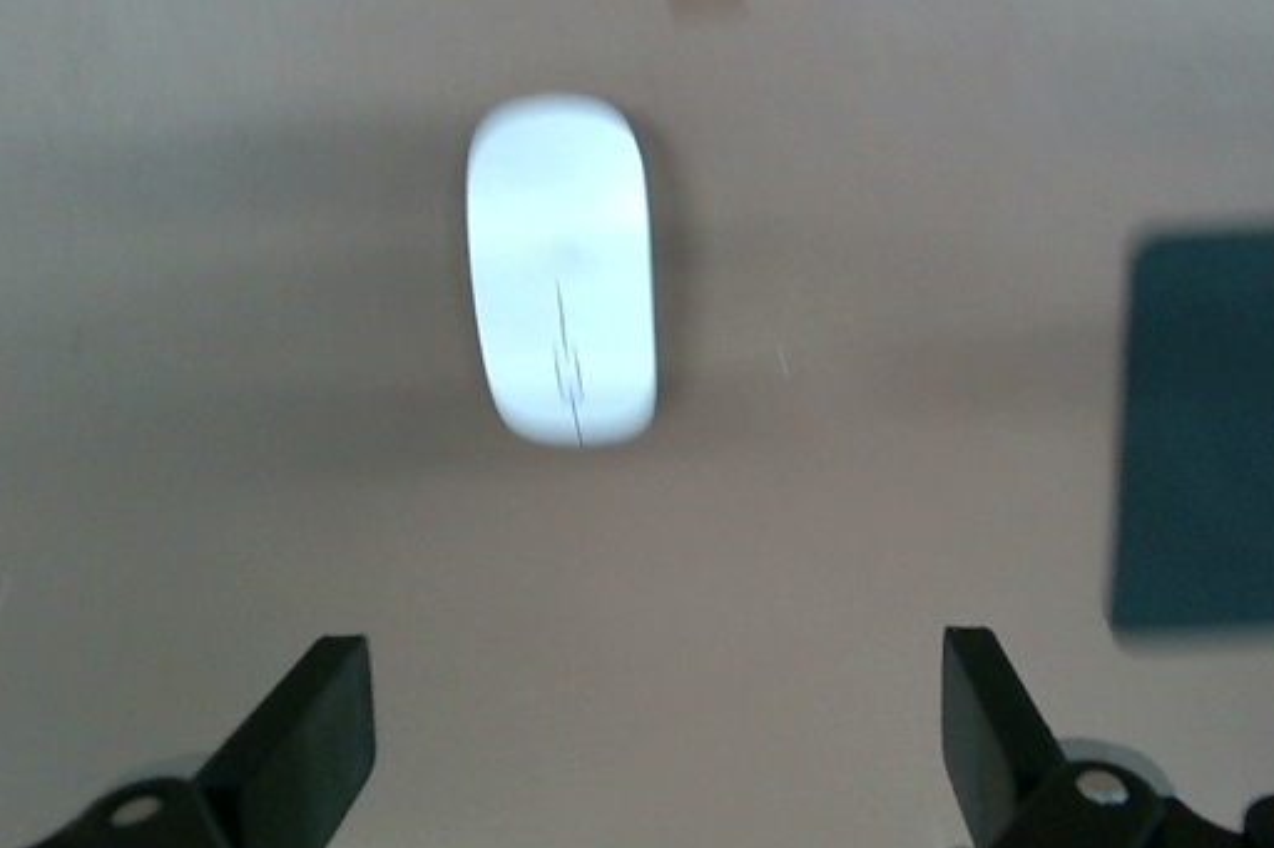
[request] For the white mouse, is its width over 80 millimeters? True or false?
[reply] False.
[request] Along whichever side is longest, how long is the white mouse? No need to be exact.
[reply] 122 millimeters.
